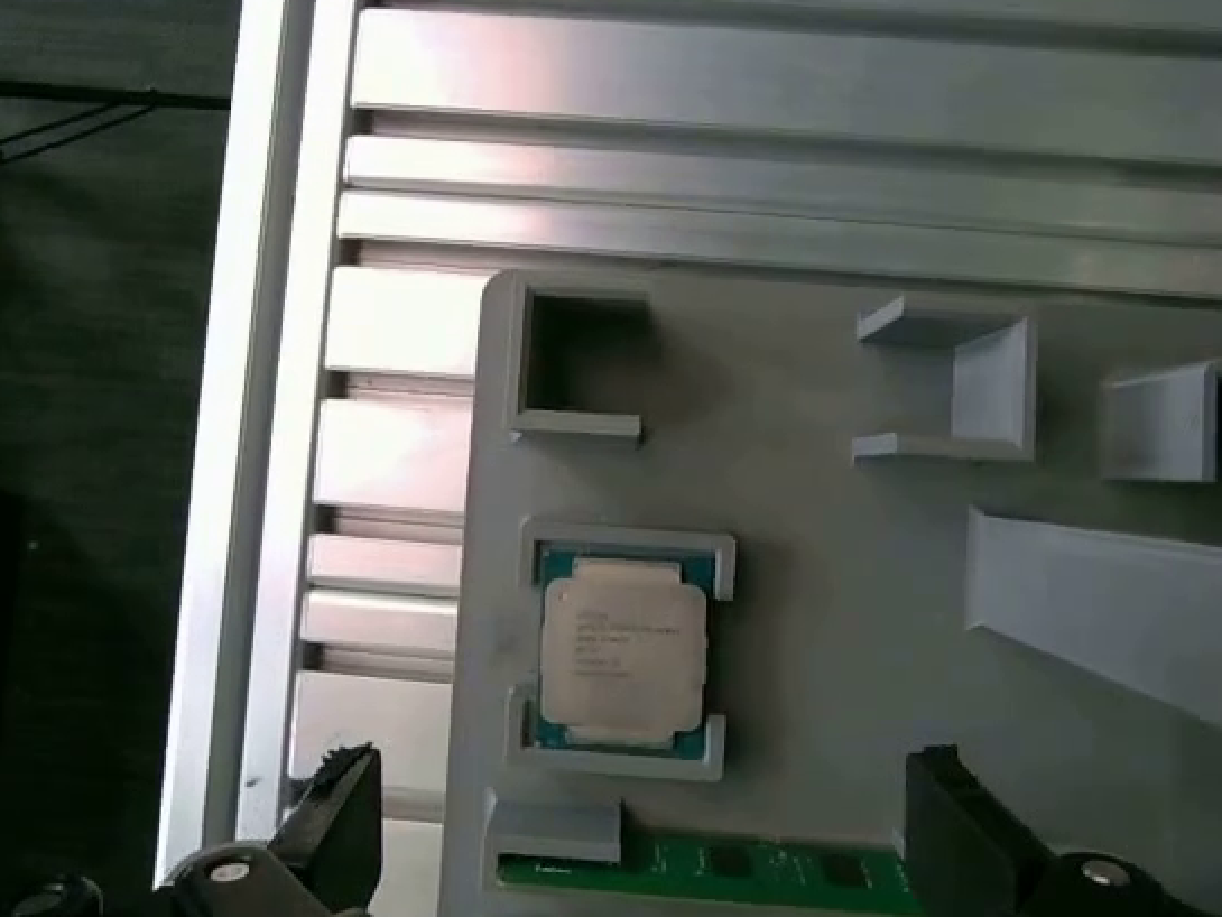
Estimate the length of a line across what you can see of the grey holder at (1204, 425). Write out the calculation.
Physical span ≈ 2.9 cm
Edges: (1204, 362), (1204, 483)
Apparent span = 483 - 362 = 121 px
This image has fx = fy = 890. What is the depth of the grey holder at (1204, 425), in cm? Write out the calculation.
Depth = focal length × physical span / apparent span = 890 × 2.9 / 121 = 21.3 cm
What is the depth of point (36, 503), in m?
1.115
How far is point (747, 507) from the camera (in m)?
0.250
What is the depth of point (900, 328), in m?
0.231
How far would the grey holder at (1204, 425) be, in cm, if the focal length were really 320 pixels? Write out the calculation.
Depth = focal length × physical span / apparent span = 320 × 2.9 / 121 = 7.7 cm
